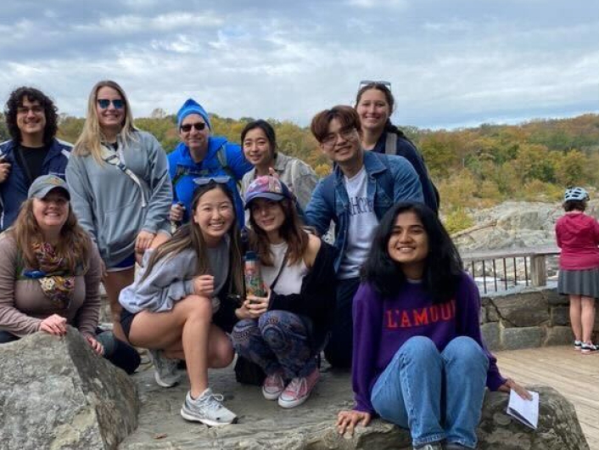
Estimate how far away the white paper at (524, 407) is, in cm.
237.3
